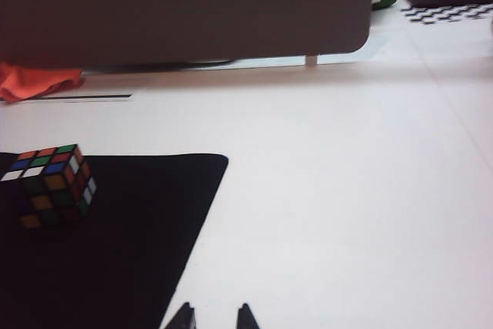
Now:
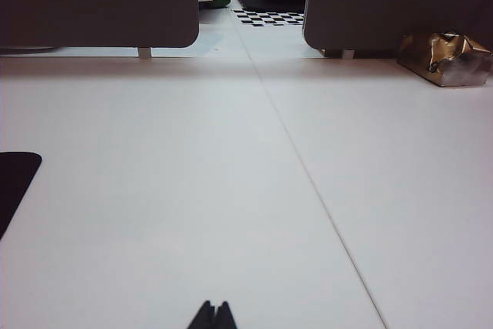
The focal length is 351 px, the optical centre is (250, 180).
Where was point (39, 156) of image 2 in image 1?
[226, 158]
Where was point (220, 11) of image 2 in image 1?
[385, 11]
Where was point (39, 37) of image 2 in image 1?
[221, 52]
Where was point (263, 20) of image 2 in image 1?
[435, 17]
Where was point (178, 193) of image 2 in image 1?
[351, 204]
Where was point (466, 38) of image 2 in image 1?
out of view
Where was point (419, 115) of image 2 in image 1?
out of view
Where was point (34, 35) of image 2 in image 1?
[217, 50]
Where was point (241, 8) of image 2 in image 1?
[410, 6]
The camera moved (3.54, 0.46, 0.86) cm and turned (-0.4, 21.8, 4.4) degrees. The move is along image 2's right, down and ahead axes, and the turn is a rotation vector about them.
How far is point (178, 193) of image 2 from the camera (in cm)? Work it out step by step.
Match in image 1: (351, 204)
Lens distortion: small
With the camera's turn undone = (351, 204) rotated by (0.4, -21.8, -4.4) degrees = (216, 198)
Disparity in x = 216 - 178 = 38 px
Pixels from centre = 216 - 250 = -34 px
Depth = (focal length * move right - pixels from centre * move ahead) / disparity = (351 * 3.54 - (-34) * 0.86) / 38 = (1242.54 - (-29.24)) / 38 = 1271.78 / 38 = 33.5 cm
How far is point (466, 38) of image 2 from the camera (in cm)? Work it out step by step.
Match in image 1: out of view, so can't triangulate
Estimated depth ≈ 63.3 cm
